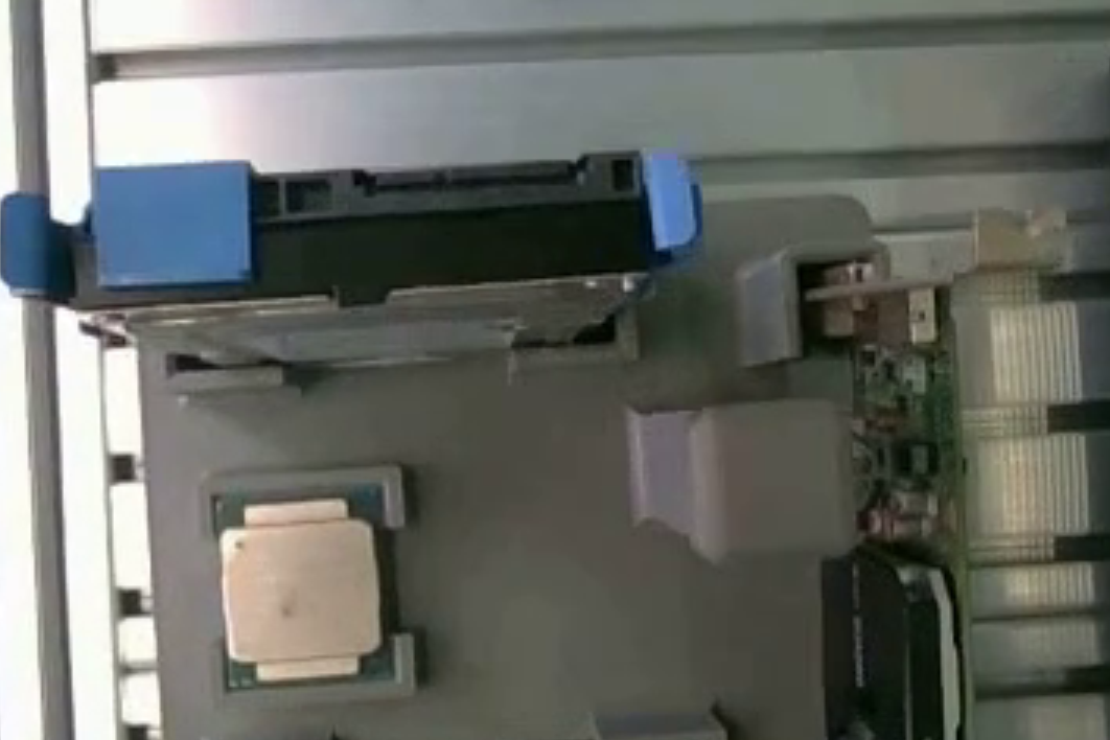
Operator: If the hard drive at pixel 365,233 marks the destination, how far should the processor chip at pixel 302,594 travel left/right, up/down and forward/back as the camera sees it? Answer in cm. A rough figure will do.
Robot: Right: 3cm, up: 8cm and back: 13cm
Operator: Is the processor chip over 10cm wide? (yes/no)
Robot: No
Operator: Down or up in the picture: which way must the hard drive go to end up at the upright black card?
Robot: Down
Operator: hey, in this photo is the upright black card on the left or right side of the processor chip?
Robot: Right
